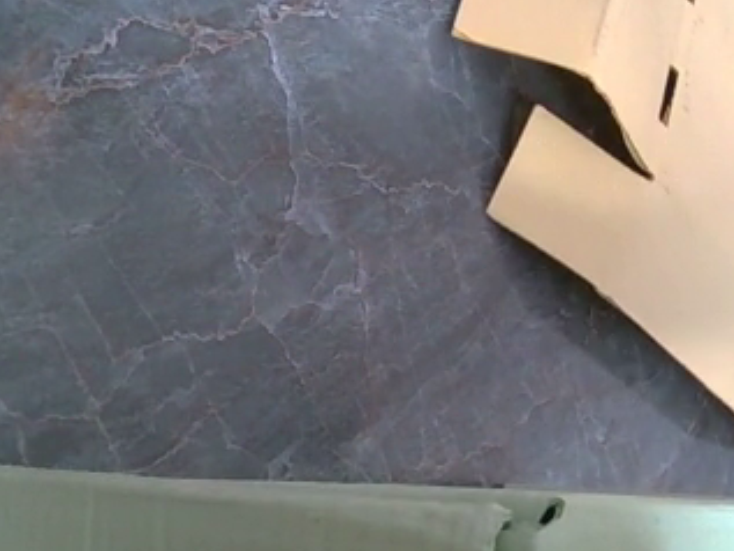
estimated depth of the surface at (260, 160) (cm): 19.0
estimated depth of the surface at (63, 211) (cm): 15.6
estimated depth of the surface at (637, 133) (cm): 26.3
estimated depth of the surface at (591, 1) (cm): 24.6
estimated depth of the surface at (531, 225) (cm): 25.4
